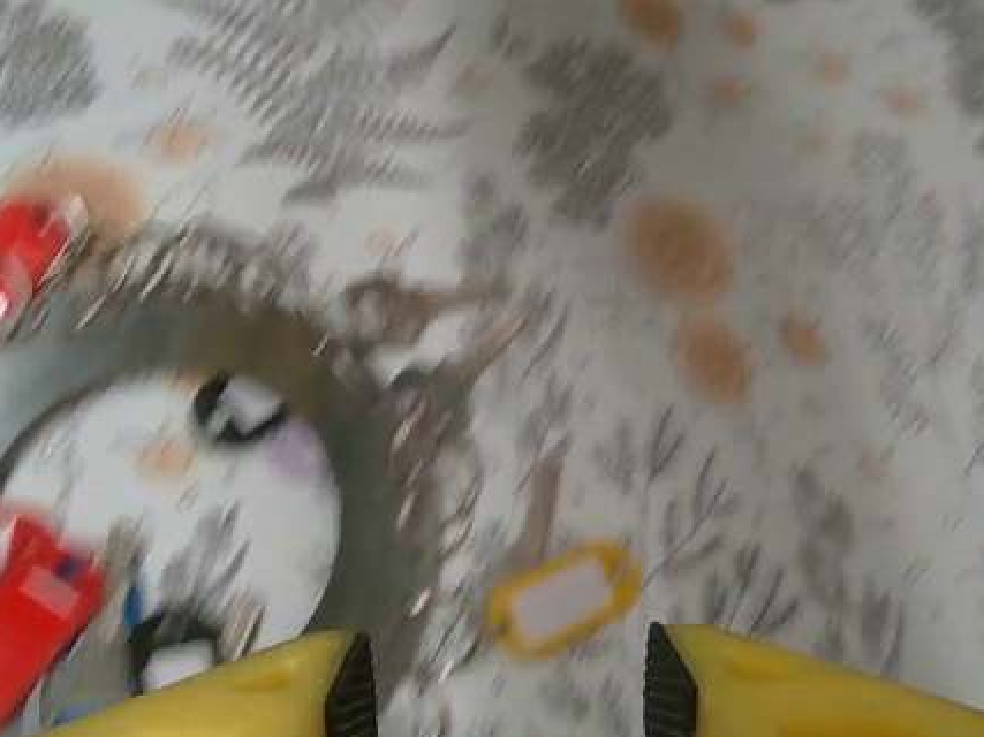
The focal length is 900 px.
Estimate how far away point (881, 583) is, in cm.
28.6
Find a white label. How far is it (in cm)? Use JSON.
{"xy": [572, 595], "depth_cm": 25.5}
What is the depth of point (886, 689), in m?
0.074
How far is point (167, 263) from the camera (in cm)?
25.9
